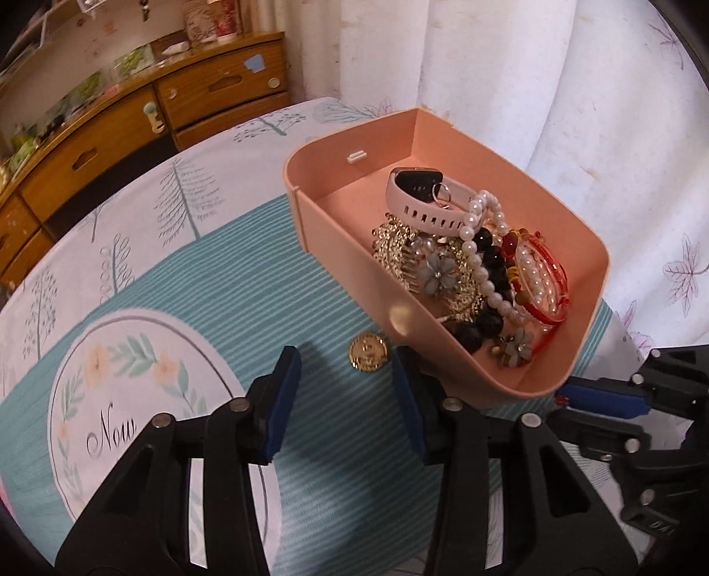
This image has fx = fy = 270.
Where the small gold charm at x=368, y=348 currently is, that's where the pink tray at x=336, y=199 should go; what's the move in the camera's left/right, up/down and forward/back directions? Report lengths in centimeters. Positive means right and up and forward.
(+1.8, -8.8, -5.2)
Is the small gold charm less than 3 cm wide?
Yes
